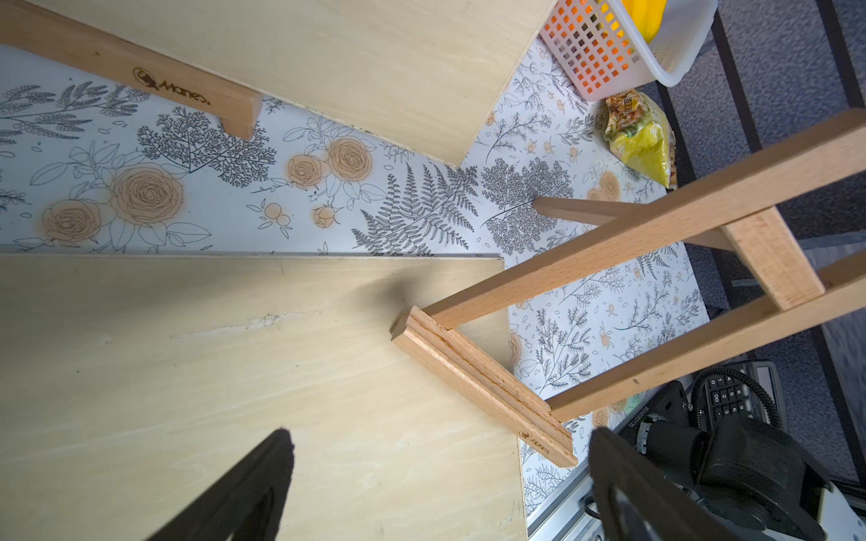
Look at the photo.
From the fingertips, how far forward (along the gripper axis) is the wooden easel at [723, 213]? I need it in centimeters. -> About 7.2 cm
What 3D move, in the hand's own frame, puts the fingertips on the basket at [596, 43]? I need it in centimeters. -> Right: 19.0 cm; up: 14.8 cm; forward: 37.4 cm
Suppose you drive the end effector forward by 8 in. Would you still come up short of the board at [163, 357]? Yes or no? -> No
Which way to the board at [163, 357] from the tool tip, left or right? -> Left
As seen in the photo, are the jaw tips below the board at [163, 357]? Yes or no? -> Yes
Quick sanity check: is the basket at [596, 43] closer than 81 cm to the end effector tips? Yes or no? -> Yes
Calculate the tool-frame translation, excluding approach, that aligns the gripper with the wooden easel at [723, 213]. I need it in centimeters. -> Right: 13.0 cm; up: 4.7 cm
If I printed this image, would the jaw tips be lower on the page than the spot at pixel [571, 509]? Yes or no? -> No
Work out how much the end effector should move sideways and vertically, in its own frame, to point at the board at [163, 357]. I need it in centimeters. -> Left: 18.3 cm; down: 5.4 cm
